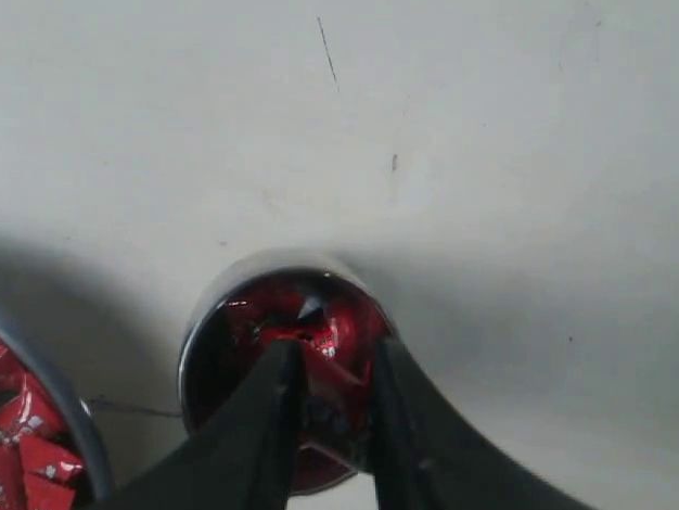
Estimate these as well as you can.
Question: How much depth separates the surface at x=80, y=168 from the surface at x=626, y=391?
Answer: It's 1.7 in deeper.

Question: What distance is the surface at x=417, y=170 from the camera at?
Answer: Roughly 9.3 in.

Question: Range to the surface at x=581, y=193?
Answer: It's roughly 9.8 in from the lens.

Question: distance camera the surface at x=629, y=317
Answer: About 10.1 in from the camera.

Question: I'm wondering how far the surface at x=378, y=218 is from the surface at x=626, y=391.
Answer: Approximately 5.7 in.

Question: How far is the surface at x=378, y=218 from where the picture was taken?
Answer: 9.3 in from the camera.

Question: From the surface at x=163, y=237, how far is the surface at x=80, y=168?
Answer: Best guess: 1.7 in.

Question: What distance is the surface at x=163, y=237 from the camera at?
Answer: Depth: 8.8 in.

